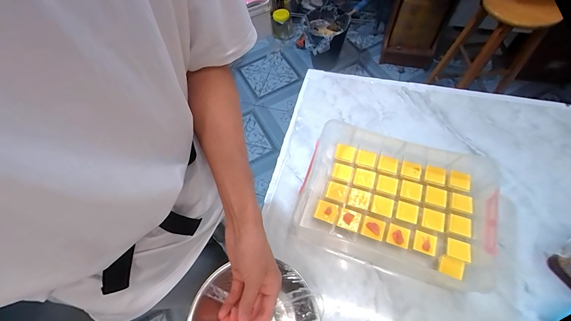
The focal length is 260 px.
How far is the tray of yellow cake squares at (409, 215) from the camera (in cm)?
54.1
